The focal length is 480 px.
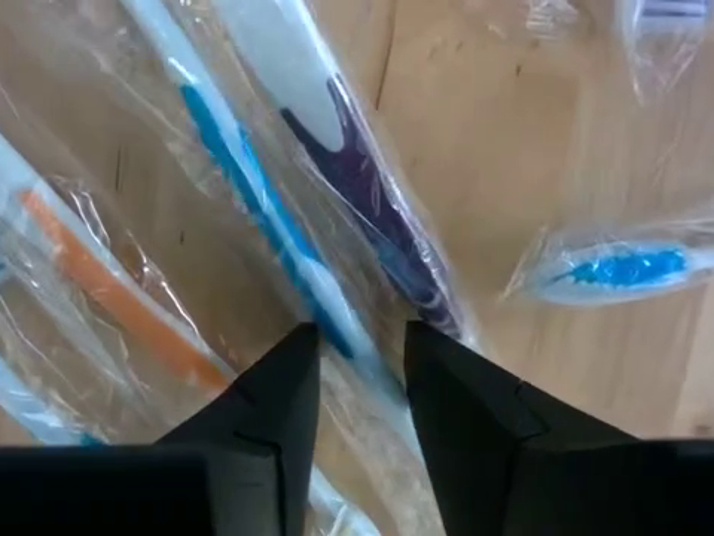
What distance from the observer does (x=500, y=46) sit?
0.105 metres

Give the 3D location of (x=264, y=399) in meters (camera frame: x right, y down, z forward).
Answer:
(-0.013, 0.019, 0.069)

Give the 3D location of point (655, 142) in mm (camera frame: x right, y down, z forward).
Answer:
(68, -29, 114)

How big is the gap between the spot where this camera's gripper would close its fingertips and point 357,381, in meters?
0.010

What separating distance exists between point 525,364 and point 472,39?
0.246ft

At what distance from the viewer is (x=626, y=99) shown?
11.1cm

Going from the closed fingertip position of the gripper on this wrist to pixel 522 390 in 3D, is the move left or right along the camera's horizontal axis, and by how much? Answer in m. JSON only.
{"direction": "right", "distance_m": 0.021}

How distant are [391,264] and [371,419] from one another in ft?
0.126

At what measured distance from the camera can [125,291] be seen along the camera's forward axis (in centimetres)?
10.2

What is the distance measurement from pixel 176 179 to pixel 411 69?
55mm

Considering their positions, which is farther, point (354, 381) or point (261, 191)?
point (354, 381)

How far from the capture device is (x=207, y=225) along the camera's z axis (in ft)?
0.334

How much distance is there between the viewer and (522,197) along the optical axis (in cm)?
11.2

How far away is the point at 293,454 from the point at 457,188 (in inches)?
2.63

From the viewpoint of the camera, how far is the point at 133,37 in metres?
0.093

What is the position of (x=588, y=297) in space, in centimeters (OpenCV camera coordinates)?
(4.9, 0.6, 10.5)

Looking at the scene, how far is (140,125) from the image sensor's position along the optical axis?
9.6 centimetres

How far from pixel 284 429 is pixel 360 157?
0.054 m

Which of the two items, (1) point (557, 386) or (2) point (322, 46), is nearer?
(2) point (322, 46)

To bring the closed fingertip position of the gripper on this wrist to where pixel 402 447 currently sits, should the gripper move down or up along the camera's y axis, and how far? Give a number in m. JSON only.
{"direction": "down", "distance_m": 0.026}

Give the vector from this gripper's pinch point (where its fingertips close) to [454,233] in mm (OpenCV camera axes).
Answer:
(18, -25, 1)

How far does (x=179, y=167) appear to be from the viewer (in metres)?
0.099

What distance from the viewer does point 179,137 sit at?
98 mm

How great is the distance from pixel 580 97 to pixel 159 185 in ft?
0.307
